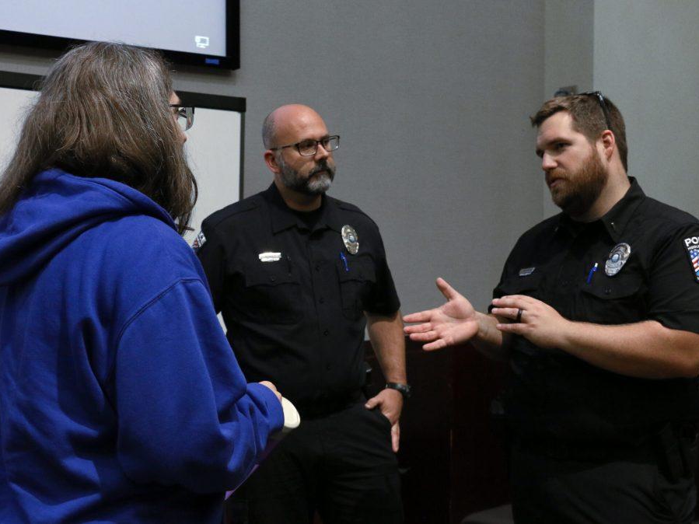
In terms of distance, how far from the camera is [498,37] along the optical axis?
3617mm

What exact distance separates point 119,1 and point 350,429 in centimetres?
163

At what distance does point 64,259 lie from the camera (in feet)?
3.27

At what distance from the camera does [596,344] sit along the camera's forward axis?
168 centimetres

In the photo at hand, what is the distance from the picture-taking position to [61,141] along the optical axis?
1.07 metres

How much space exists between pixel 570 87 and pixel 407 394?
1853 millimetres

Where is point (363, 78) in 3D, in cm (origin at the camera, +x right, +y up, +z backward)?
(6, 76, -326)

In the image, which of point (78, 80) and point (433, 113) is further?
point (433, 113)

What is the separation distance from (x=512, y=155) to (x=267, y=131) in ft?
4.99

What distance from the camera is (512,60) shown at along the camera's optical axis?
12.0ft

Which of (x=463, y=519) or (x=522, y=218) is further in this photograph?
(x=522, y=218)

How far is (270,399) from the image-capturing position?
1.14 m

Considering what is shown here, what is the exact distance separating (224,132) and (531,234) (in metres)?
1.25

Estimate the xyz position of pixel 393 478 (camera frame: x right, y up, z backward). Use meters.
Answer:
(0.13, -0.65, -2.35)

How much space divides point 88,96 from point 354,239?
1471 mm

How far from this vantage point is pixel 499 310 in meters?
1.77

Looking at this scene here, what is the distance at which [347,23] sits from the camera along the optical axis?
10.6 ft

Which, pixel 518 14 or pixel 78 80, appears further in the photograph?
pixel 518 14

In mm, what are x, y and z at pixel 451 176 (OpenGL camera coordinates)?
(456, 384, -3489)

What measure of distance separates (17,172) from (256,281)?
1202mm

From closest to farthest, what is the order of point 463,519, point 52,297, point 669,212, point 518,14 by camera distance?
point 52,297 → point 669,212 → point 463,519 → point 518,14

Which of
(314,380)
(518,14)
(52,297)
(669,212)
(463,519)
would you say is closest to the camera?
(52,297)

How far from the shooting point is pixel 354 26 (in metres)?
3.24
